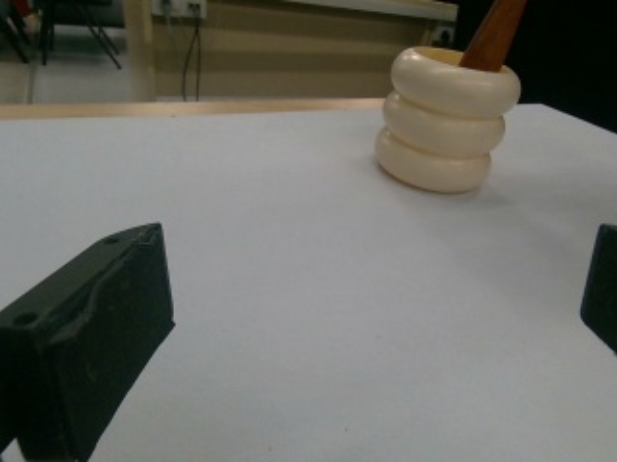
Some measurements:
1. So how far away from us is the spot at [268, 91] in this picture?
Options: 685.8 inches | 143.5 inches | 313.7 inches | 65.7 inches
65.7 inches
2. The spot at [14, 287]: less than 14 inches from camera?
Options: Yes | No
Yes
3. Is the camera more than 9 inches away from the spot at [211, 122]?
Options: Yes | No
Yes
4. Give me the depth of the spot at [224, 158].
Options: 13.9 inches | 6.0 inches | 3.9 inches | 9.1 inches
13.9 inches
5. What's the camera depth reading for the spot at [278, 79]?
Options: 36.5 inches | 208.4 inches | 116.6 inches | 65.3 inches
65.3 inches
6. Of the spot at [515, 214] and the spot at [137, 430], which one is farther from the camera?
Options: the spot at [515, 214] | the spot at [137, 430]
the spot at [515, 214]
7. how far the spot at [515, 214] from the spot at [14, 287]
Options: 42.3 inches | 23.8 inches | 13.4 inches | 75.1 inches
13.4 inches
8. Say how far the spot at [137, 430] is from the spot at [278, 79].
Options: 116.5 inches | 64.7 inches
64.7 inches
